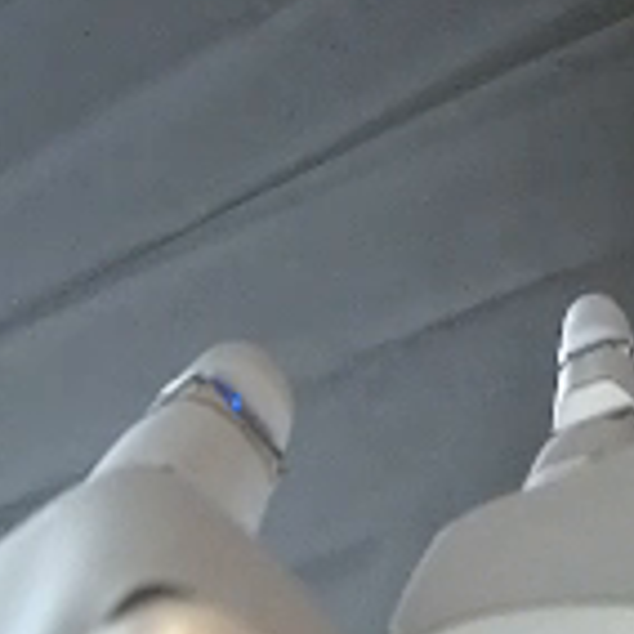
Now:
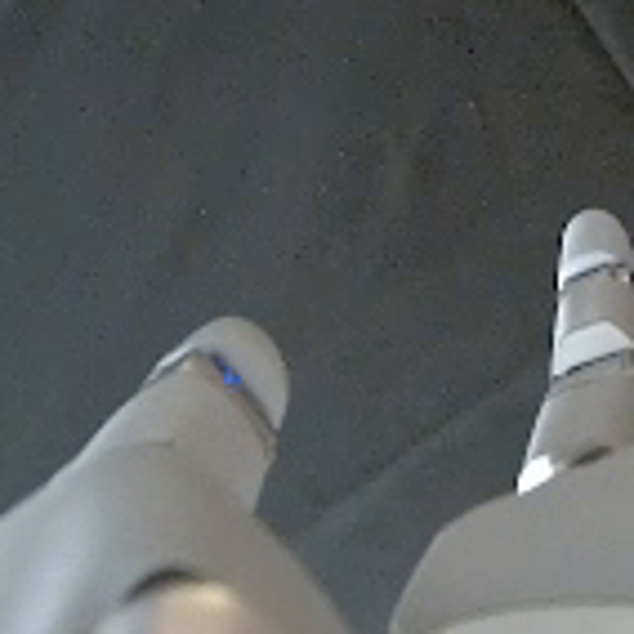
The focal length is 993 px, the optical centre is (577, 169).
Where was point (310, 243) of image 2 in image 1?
out of view
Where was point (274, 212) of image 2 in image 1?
out of view
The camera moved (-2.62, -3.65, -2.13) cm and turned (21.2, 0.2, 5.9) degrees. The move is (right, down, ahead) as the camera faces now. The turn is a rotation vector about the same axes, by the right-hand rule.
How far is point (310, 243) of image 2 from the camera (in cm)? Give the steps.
Same point in image 1: out of view, so can't triangulate
Estimated depth ~ 67.4 cm
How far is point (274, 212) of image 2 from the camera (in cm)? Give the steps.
Same point in image 1: out of view, so can't triangulate
Estimated depth ~ 69.0 cm
